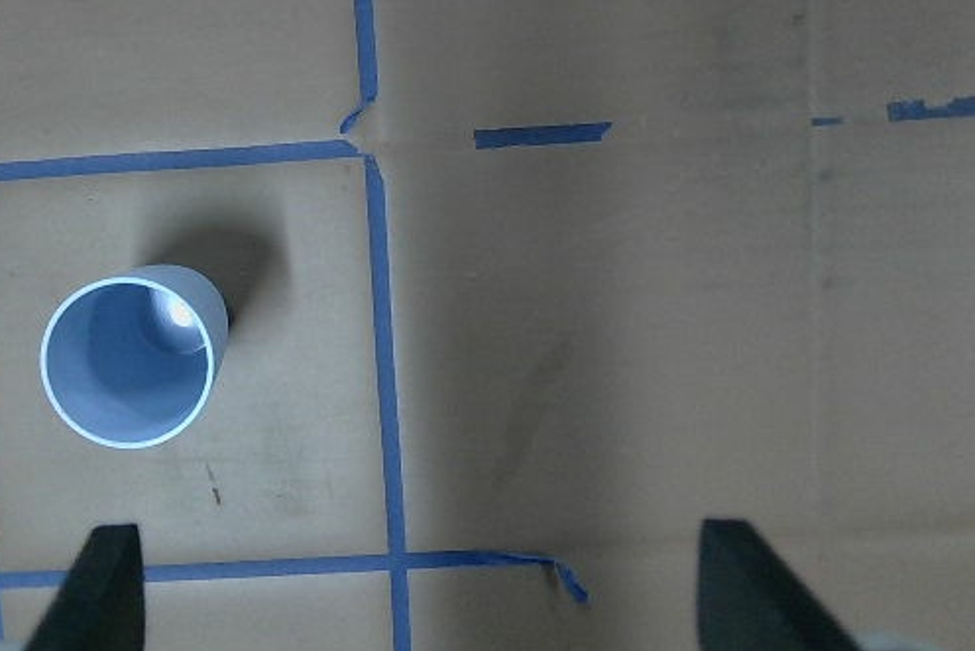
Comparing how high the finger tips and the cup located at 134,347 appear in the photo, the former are lower.
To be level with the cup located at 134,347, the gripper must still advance 13 inches.
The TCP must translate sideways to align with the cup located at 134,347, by 5 inches to the left.
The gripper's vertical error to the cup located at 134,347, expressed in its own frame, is 2 inches down.
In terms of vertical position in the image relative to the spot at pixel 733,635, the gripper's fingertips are further up.
